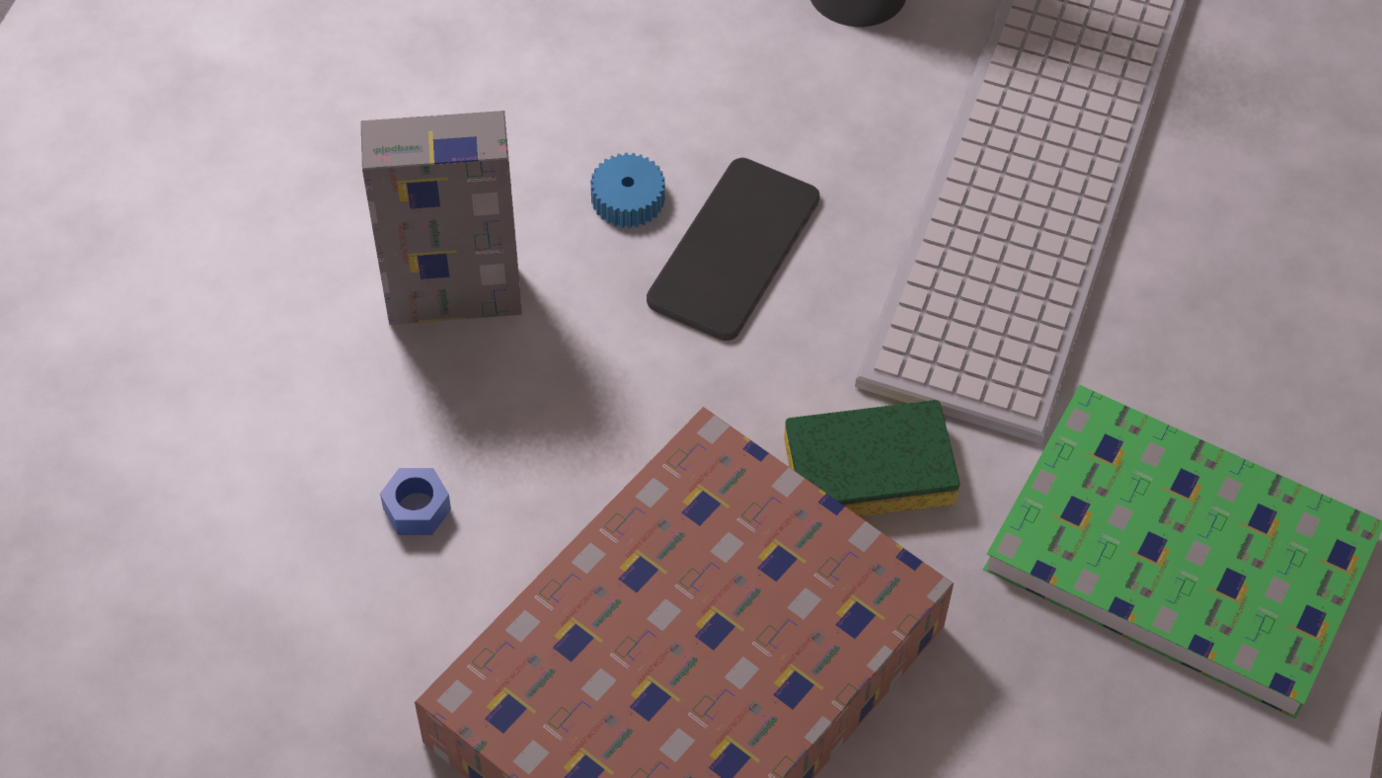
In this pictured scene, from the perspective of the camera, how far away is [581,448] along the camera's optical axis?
5.084ft

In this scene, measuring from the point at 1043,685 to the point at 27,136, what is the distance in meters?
0.818

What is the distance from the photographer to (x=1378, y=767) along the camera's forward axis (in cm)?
234.3

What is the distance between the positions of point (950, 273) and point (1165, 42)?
10.72 inches

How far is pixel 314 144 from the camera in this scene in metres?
1.684

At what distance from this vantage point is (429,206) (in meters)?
1.494

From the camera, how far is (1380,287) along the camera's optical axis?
1.627 metres

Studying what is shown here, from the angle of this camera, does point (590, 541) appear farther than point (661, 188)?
No

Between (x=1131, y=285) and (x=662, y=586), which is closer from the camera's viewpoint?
(x=662, y=586)

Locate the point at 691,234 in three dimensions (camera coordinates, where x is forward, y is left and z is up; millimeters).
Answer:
(1634, 0, 108)

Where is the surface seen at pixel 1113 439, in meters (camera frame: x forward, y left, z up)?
(1.532, -0.276, -0.033)

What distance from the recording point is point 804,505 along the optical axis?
146.0 cm

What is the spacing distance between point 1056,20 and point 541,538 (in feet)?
1.860

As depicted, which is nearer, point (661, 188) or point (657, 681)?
point (657, 681)

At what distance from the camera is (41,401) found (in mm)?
1565

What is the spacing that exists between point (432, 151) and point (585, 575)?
0.281 m

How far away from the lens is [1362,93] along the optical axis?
5.644 feet

